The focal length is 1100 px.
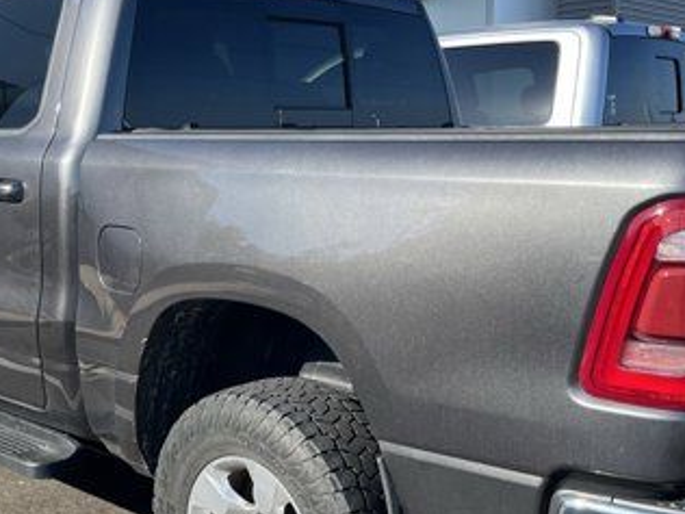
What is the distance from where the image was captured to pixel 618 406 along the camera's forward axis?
2188 millimetres

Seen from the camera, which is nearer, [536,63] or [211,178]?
[211,178]

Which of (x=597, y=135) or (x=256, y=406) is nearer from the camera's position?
(x=597, y=135)

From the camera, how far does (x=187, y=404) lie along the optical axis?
3275 mm

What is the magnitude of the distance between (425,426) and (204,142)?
1034mm

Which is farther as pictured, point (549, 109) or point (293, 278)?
point (549, 109)

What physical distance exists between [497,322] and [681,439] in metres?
0.44

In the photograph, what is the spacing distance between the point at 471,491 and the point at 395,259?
54cm

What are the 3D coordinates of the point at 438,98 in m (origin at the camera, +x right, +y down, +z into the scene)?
(0.39, -0.64, 4.51)

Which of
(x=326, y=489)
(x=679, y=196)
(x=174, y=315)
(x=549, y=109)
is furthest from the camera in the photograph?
(x=549, y=109)

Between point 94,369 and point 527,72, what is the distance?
12.0ft

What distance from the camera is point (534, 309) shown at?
7.44 feet

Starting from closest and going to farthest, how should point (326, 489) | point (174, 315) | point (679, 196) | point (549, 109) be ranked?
point (679, 196)
point (326, 489)
point (174, 315)
point (549, 109)

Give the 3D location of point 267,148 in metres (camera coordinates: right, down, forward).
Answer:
(-0.19, -0.27, 2.81)

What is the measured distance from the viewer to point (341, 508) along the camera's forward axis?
2.56 m

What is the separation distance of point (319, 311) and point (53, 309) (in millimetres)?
1068

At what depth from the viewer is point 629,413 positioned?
7.13 feet

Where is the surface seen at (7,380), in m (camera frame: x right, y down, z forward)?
(-1.11, 0.41, 3.61)

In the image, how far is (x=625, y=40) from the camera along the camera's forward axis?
6133 mm

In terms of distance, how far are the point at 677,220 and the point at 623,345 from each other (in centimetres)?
27

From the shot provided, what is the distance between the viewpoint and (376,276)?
250 centimetres

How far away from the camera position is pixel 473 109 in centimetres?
637

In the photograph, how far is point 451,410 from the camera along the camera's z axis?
241 centimetres
